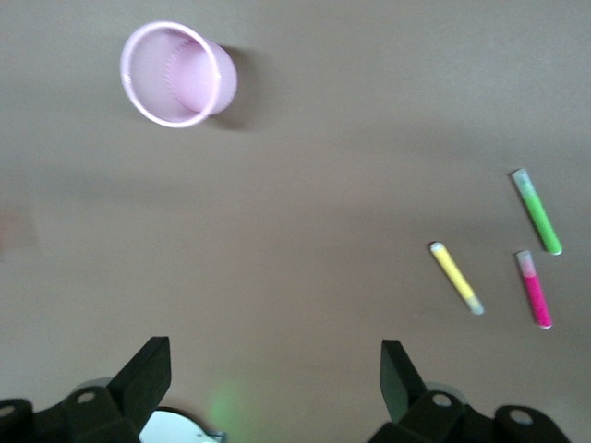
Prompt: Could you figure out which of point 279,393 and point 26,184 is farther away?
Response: Point 279,393

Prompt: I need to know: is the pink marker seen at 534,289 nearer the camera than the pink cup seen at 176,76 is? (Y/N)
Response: N

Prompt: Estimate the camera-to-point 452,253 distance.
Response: 48.5 centimeters

